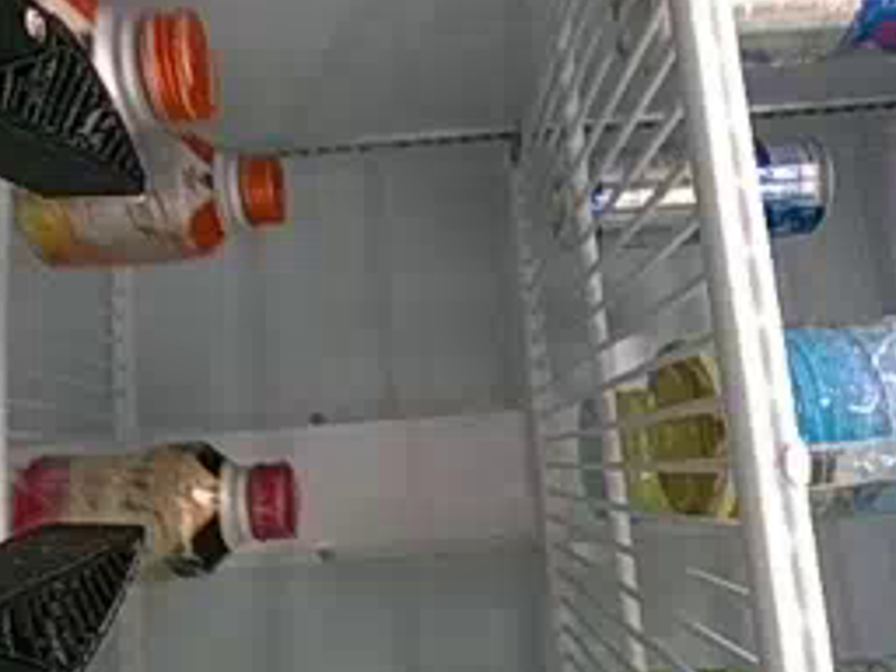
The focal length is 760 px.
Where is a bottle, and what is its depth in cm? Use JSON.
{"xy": [215, 194], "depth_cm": 38.4}
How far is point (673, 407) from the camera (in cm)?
24.0
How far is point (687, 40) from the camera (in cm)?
19.2
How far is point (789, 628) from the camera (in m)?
0.169
